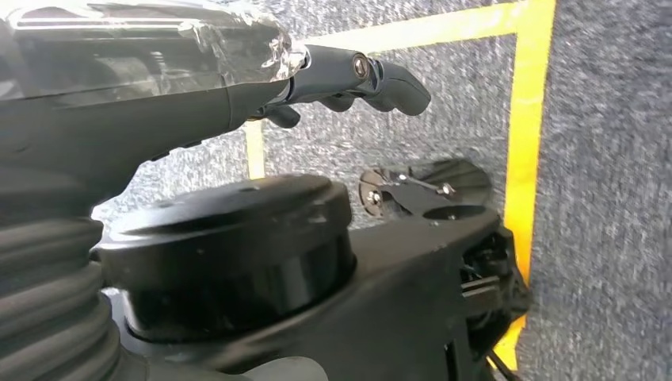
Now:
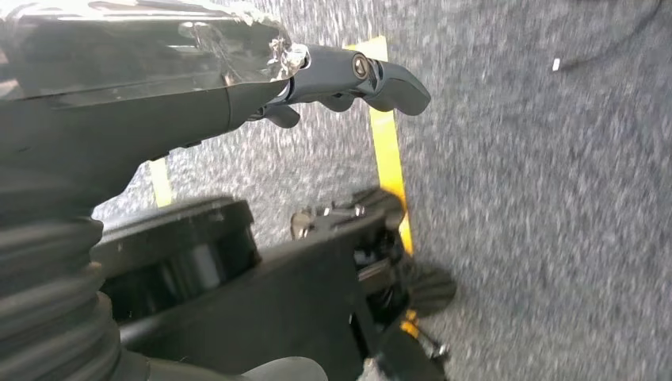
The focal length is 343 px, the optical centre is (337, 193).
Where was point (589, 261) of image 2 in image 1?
out of view
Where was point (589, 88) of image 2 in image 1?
out of view
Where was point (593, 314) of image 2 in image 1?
out of view
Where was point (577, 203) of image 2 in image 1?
out of view
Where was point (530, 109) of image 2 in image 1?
out of view
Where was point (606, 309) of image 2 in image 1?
out of view
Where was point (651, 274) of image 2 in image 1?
out of view
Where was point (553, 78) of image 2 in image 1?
out of view
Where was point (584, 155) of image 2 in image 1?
out of view
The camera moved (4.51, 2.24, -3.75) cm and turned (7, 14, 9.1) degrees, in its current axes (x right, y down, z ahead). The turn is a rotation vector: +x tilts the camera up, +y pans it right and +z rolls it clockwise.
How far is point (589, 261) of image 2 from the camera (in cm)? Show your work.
Same point in image 1: out of view, so can't triangulate
Depth by eye ~ 51.0 cm
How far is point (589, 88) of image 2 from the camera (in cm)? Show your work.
Same point in image 1: out of view, so can't triangulate
Depth by eye ~ 48.6 cm
